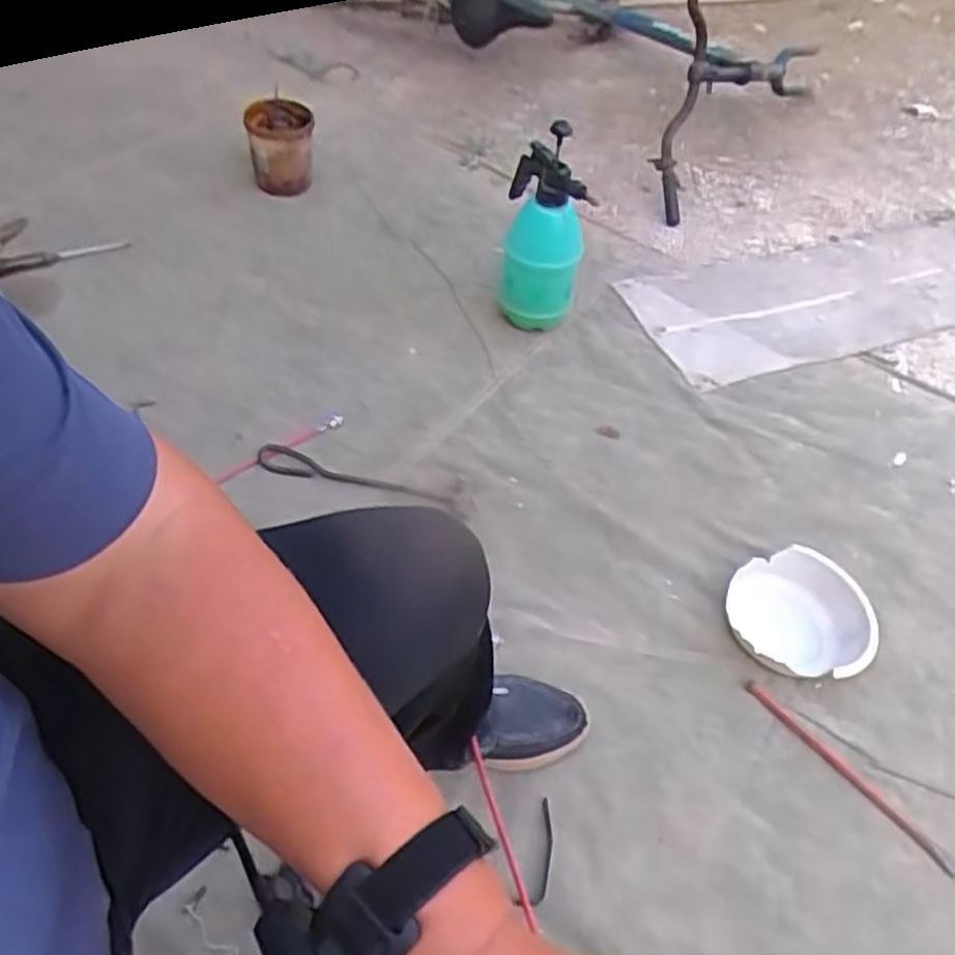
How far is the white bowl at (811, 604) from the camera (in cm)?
102.3
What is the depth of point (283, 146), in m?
1.472
